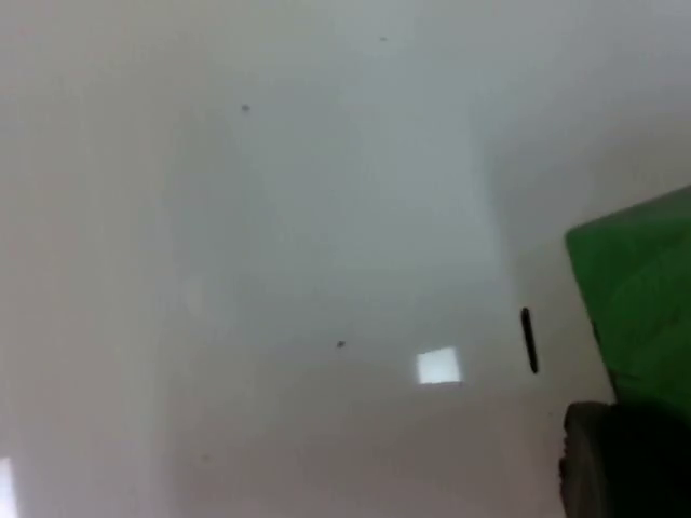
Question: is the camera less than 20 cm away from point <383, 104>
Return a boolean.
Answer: True

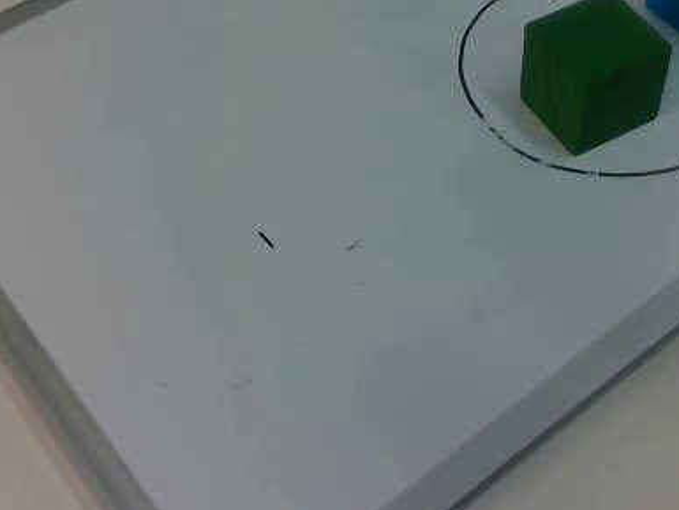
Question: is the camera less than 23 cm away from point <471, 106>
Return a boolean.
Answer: False

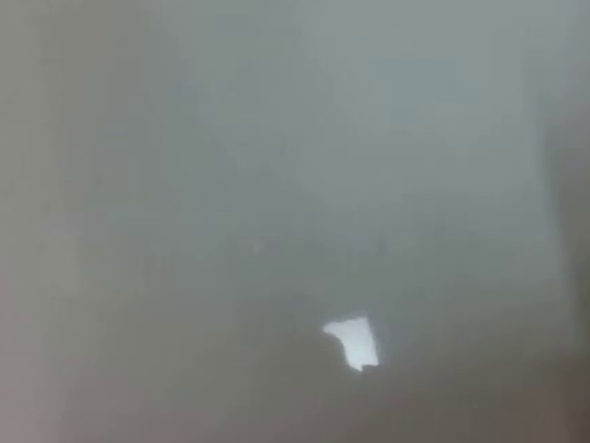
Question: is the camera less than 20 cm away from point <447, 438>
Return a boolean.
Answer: True

